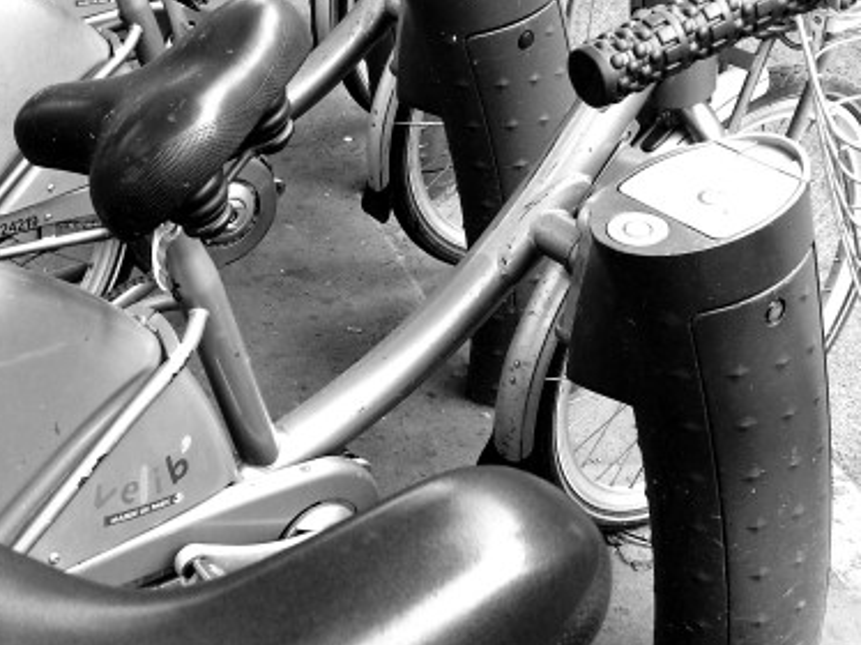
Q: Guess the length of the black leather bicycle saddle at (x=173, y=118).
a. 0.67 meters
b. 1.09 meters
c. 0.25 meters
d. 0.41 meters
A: c
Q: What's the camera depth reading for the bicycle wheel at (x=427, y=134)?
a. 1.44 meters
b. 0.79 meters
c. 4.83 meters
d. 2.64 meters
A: d
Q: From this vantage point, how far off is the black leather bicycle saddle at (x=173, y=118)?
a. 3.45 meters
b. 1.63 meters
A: b
